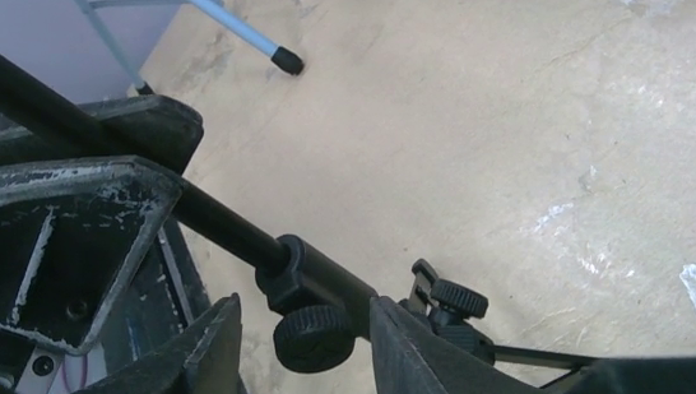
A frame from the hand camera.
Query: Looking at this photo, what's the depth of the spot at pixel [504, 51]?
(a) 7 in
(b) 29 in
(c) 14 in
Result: (c)
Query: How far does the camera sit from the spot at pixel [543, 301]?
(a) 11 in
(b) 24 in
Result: (a)
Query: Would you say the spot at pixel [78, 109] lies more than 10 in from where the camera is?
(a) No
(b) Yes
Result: (a)
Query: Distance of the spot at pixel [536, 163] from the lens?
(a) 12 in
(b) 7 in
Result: (a)
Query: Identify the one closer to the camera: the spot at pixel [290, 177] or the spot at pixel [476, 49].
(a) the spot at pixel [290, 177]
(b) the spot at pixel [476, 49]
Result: (b)
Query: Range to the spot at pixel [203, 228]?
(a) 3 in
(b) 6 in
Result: (b)
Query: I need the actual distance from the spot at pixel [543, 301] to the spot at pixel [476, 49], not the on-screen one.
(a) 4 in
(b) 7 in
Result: (b)
